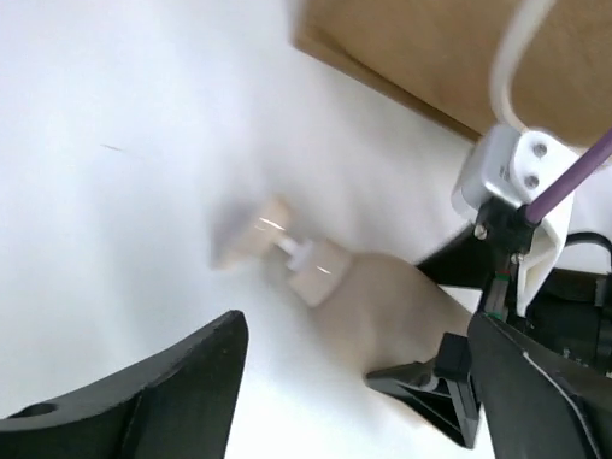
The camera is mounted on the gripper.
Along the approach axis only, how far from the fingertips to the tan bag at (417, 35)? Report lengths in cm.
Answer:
29.1 cm.
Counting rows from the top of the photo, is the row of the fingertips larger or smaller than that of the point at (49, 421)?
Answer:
Smaller.
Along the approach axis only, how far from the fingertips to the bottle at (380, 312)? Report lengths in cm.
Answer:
9.8 cm.
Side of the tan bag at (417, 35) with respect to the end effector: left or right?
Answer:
Right.
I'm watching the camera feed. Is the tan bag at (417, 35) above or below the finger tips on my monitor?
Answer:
Above.
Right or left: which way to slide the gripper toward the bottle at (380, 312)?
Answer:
Right.
